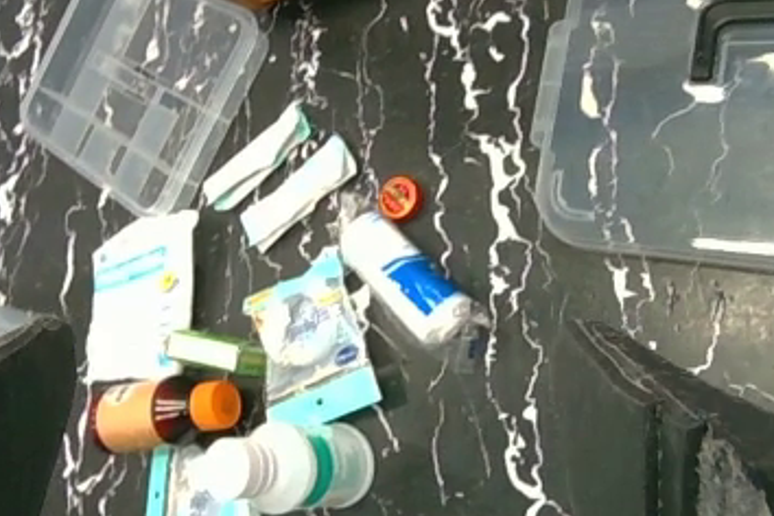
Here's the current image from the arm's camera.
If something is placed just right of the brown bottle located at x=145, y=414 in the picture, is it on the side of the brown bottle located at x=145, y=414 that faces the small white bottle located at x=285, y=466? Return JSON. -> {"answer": "yes"}
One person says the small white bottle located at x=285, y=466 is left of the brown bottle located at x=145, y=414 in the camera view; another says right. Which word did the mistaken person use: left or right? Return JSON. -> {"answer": "left"}
